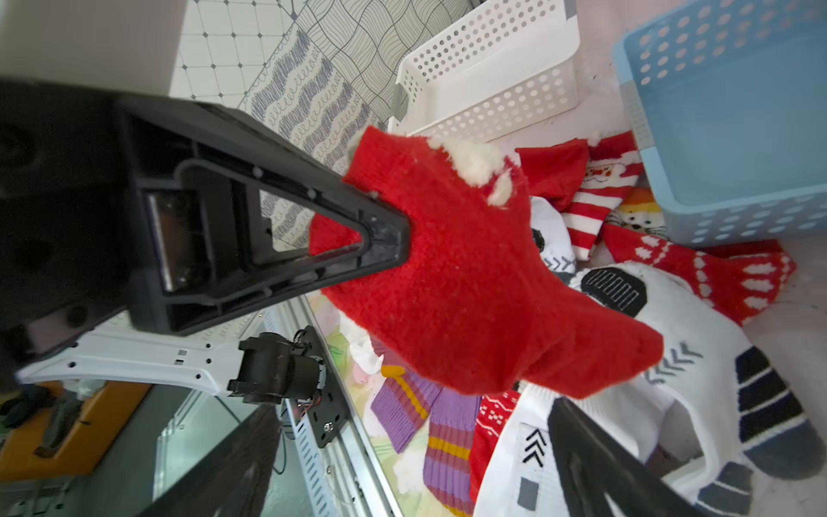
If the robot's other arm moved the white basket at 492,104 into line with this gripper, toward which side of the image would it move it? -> left
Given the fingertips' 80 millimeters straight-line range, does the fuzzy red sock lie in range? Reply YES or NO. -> YES
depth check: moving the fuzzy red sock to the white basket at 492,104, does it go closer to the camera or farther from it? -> farther
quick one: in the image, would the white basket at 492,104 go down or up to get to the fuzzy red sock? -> down
